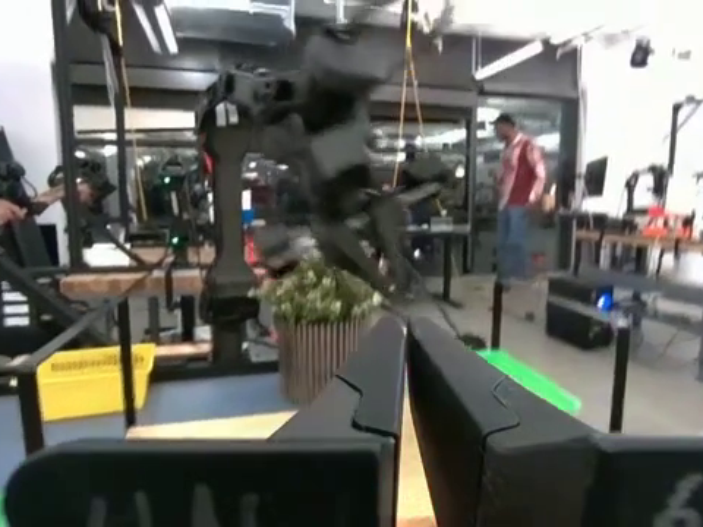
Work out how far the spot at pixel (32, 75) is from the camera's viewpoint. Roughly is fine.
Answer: 3.1 meters.
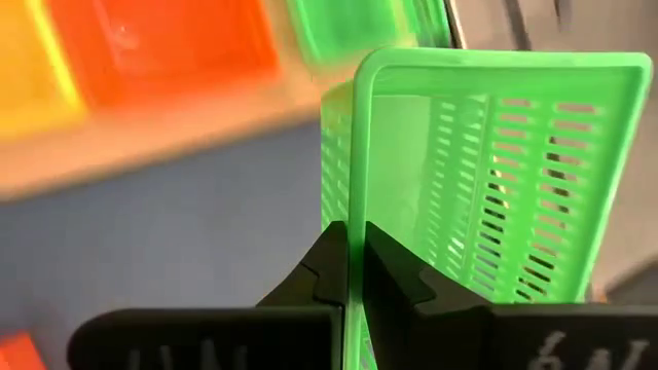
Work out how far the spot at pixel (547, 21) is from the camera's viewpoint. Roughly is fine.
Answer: 0.4 meters.
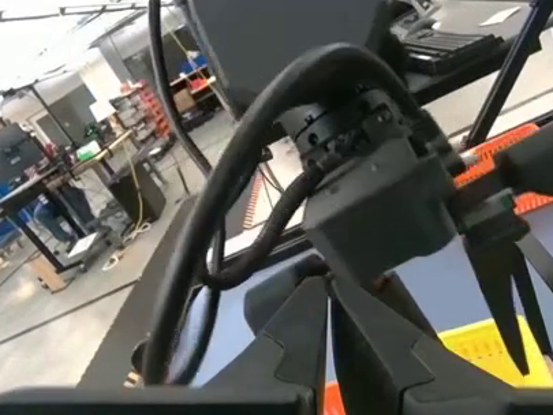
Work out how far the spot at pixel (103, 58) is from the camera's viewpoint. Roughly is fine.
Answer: 4.6 meters.
